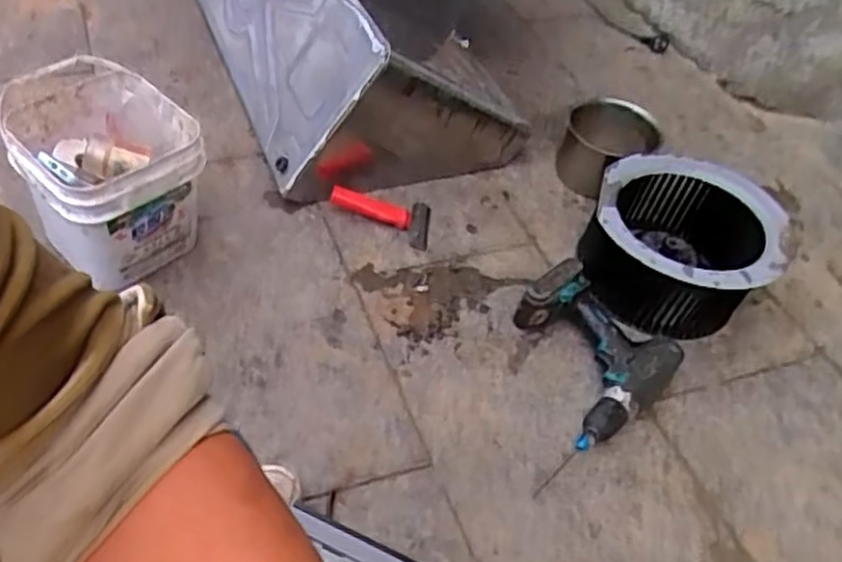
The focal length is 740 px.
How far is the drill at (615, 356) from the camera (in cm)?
95.2
